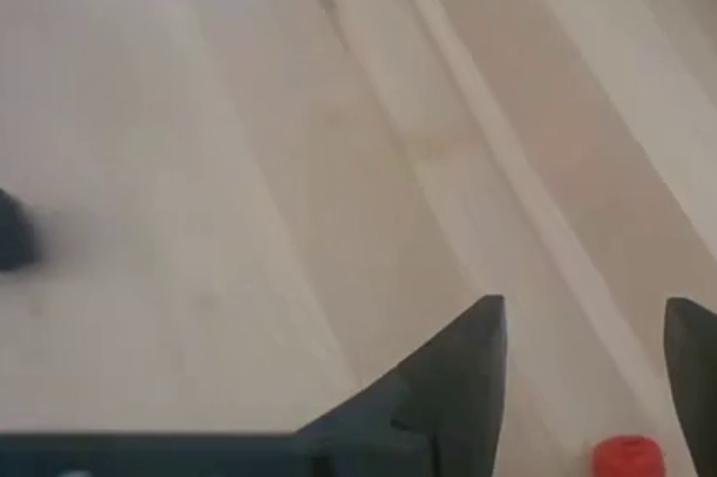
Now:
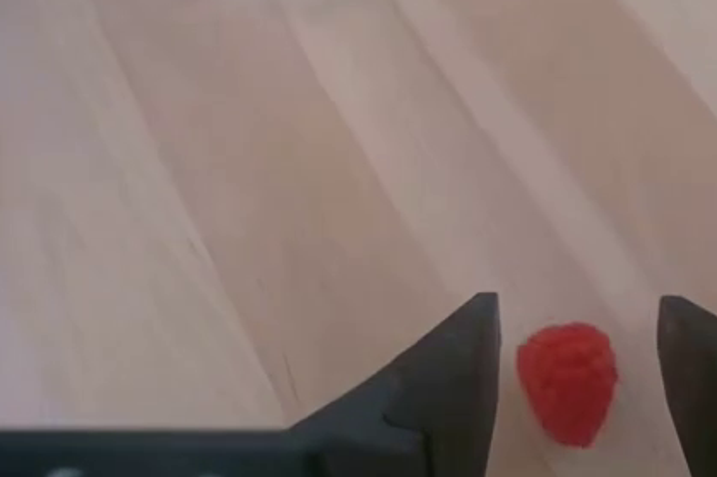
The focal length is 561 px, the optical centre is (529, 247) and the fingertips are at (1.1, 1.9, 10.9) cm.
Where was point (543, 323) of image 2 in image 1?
[607, 435]
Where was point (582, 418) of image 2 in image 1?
out of view
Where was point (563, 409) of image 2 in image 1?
out of view
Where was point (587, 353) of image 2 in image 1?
[642, 457]
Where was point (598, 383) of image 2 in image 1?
out of view
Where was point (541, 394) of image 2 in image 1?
out of view
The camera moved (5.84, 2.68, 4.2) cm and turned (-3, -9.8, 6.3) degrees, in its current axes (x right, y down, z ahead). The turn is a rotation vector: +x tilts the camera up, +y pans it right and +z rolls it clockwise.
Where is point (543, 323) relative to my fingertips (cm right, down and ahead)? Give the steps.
In image 1: (607, 435)
Lens distortion: small
Corrected for the turn = (607, 435) rotated by (3, 9.8, -6.3) degrees = (725, 395)
Parallax in x = 725 - 543 = 182 px
Pixels from centre = 725 - 529 = 196 px
Depth = (focal length · move right - pixels from centre · move ahead) / parallax = (561 · 5.84 - 196 · 4.2) / 182 = (3276.24 - 823.2) / 182 = 2453.04 / 182 = 13.5 cm
Right of the camera = (x - centre x) · depth / focal length = (543 - 529) · 13.5 / 561 = 0.3 cm
Down from the camera = (y - centre y) · depth / focal length = (323 - 247) · 13.5 / 561 = 1.8 cm
Offset = (right, down, depth) - fingertips = (0.3, 1.8, 13.5) - (1.1, 1.9, 10.9) = (-0.8, -0.1, 2.6) cm
Would closing now pinch that exact spot? no
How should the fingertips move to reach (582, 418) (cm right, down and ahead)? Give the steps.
In image 1: out of view, so can't triangulate
Depth ≈ 11.9 cm
Right of the camera = (x - centre x) · depth / focal length = (582 - 529) · 11.9 / 561 = 1.1 cm
Down from the camera = (y - centre y) · depth / focal length = (418 - 247) · 11.9 / 561 = 3.6 cm
Offset = (right, down, depth) - fingertips = (1.1, 3.6, 11.9) - (1.1, 1.9, 10.9) = (0.0, 1.7, 1.0) cm
Would closing now pinch that exact spot? no
